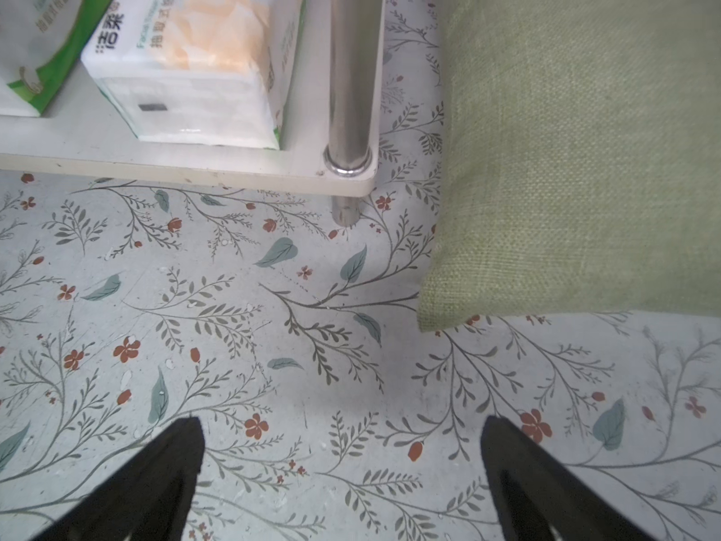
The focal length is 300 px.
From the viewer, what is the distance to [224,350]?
0.21 metres

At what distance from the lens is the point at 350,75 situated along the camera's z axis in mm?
143

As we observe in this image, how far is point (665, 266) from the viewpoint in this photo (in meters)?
0.14

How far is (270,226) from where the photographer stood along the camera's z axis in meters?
0.25

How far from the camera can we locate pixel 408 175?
0.901 feet

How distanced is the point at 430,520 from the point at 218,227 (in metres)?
0.24

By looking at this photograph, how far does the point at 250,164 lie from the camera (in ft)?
0.62

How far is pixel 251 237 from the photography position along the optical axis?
24.2 centimetres

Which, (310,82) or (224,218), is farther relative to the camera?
(224,218)

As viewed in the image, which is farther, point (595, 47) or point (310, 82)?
point (310, 82)

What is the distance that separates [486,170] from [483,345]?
117 mm

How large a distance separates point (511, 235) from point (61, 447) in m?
0.29

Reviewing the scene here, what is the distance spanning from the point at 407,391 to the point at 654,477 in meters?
0.16

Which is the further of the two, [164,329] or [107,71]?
[164,329]

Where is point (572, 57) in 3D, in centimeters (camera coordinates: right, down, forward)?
(10.8, -10.1, 16.0)

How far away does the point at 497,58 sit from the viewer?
18.6cm

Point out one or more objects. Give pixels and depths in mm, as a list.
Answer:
- pillow [592,163]: 146 mm

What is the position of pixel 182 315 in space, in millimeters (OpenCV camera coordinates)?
(-132, 31, 216)
